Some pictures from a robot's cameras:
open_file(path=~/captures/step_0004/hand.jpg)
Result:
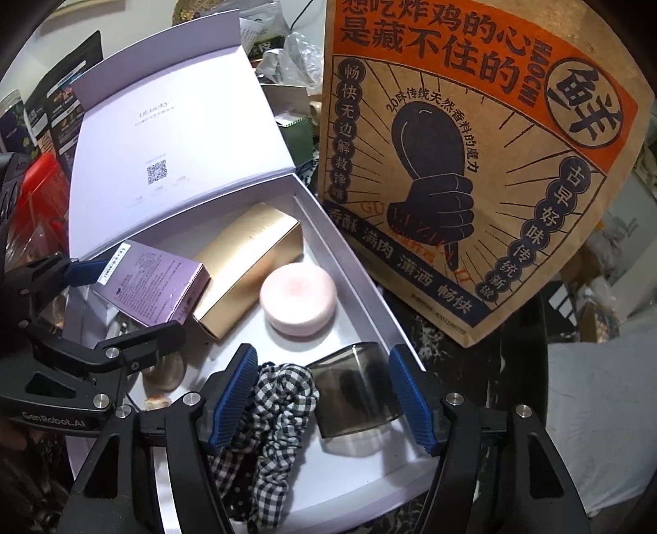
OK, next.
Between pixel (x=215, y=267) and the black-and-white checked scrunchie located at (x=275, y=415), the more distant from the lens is pixel (x=215, y=267).
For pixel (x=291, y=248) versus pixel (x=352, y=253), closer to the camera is pixel (x=352, y=253).
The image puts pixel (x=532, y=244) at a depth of 8.6 cm.
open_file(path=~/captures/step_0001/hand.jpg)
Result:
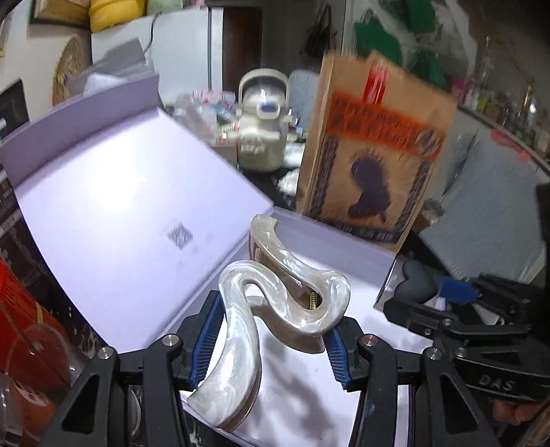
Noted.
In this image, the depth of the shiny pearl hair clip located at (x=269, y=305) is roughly 9.7 cm.
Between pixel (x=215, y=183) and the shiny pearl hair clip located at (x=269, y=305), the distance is 17.4 cm.
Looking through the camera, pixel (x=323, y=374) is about 17.5 cm away.
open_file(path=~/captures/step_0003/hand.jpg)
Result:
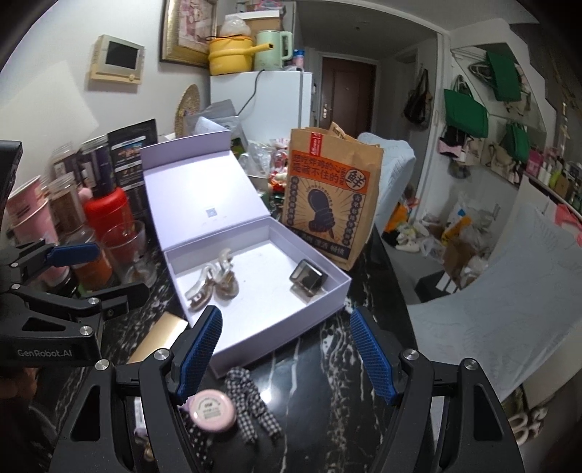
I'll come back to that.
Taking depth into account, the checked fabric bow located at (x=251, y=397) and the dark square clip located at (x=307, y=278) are 19.1 cm apart.
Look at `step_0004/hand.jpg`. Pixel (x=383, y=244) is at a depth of 16.2 cm.
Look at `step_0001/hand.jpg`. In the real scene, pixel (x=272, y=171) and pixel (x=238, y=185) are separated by 20.1 cm, point to point.
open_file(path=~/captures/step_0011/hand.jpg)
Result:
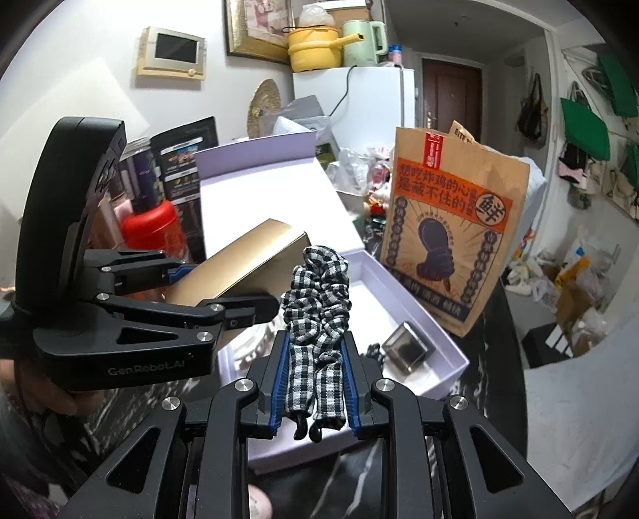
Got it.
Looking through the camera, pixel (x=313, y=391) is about 9.4 cm away.
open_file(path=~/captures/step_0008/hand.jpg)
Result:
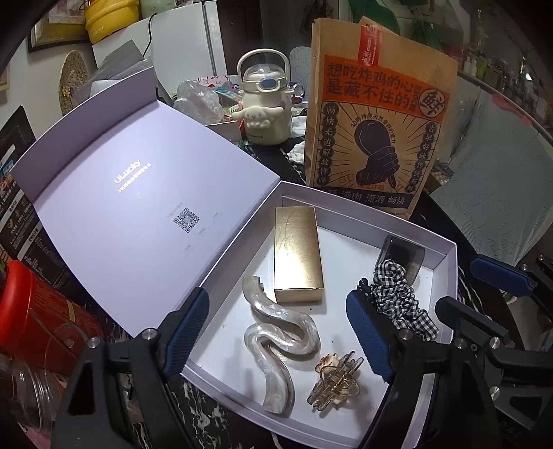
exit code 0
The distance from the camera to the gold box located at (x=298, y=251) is 20.0 cm.
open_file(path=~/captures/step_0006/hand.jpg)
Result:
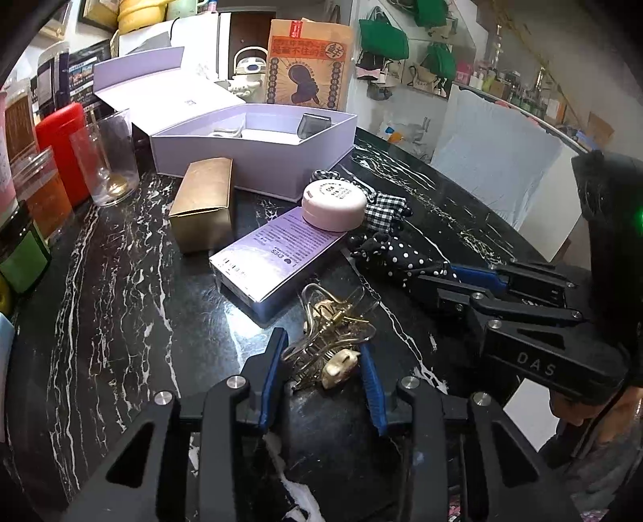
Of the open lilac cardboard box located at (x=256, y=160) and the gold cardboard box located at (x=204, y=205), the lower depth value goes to the gold cardboard box.
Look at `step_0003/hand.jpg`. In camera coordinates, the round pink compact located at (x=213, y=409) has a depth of 17.4 cm.
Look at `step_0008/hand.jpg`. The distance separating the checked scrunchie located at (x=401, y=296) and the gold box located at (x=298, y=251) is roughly 10.7 cm.
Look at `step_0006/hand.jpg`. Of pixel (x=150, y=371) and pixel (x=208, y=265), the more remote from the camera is pixel (x=208, y=265).
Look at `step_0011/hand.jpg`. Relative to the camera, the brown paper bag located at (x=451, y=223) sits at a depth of 23.4 cm.
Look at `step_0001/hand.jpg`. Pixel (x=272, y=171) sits 44.3 cm from the camera.
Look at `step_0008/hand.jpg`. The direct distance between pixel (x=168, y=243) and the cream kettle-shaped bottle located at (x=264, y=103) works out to 28.4 cm.
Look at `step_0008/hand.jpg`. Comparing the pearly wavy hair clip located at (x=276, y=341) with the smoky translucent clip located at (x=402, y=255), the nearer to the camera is the pearly wavy hair clip.
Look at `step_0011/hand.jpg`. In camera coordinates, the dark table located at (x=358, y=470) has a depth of 16.8 cm.
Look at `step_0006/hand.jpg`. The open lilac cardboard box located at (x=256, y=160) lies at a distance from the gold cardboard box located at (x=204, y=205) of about 8.6 cm.
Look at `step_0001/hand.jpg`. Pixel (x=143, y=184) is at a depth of 19.5 cm.
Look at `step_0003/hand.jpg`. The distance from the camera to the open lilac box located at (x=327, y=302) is 29.8 cm.
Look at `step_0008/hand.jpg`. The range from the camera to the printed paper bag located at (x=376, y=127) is 17.4 cm.
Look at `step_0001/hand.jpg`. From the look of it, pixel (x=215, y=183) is 23.9 cm from the camera.
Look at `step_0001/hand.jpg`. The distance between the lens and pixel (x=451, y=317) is 9.2 cm.
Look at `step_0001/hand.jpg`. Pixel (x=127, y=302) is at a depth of 13.9 cm.
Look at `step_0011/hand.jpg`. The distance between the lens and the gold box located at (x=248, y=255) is 14.9 cm.
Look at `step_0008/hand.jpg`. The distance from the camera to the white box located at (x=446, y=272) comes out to 17.3 cm.
